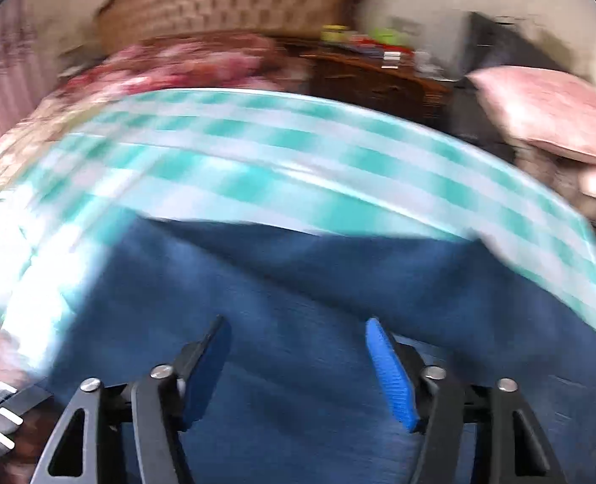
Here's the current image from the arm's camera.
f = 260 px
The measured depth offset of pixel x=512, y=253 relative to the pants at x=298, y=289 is 3.8 centimeters.
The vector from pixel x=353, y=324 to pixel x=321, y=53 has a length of 105.4 centimeters.
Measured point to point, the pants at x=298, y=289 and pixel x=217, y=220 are 10.9 centimeters apart.
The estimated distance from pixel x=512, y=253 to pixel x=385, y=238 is 18.3 centimeters.
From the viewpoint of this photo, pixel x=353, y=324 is 17.2 centimeters away.
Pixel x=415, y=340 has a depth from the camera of 16.1 centimeters.
